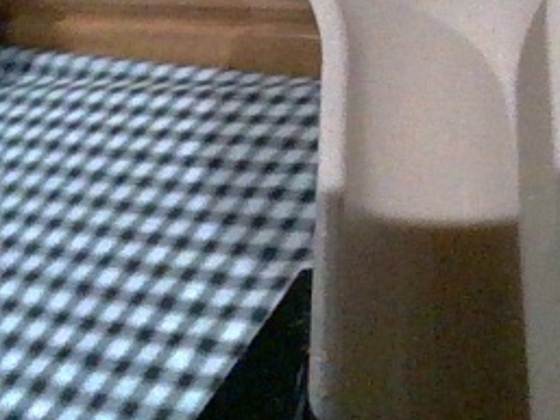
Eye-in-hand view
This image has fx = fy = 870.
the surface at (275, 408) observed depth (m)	0.08
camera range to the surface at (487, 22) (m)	0.12
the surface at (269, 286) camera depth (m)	0.52
